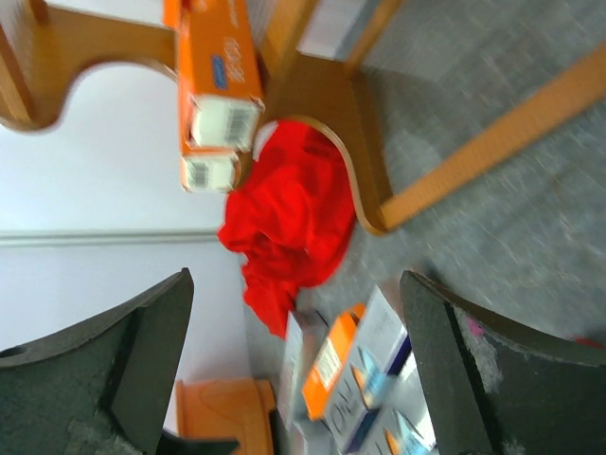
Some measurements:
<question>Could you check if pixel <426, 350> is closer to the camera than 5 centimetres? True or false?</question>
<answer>False.</answer>
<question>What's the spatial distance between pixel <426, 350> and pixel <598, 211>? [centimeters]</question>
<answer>~14.1 centimetres.</answer>
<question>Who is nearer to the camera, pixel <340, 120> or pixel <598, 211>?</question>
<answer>Pixel <598, 211>.</answer>
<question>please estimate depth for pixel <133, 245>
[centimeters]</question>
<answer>~91.3 centimetres.</answer>
